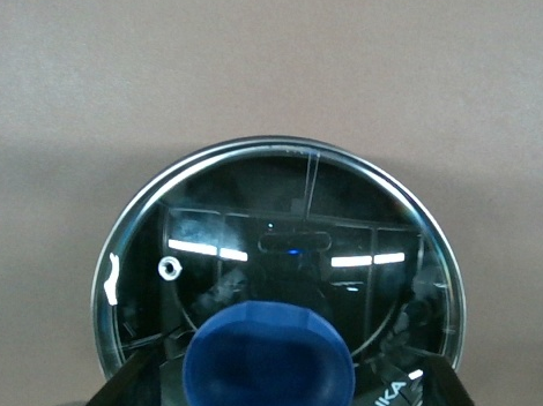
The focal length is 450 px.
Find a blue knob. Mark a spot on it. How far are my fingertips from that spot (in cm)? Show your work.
Where the fingertips would meet: pixel (292, 380), depth ~ 16.4 cm
Blue knob: pixel (268, 374), depth ~ 16.0 cm
Ahead = object depth - fingertip depth = 16.0 - 16.4 = -0.4 cm
Right of the fingertips ~ -0.8 cm
Down from the fingertips ~ -0.4 cm
Distance = sqrt(ahead**2 + right**2 + down**2) = sqrt((-0.4)**2 + (-0.8)**2 + (-0.4)**2) = 1.0 cm
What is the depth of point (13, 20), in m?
0.265
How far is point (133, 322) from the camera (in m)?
0.211
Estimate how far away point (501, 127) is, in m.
0.274
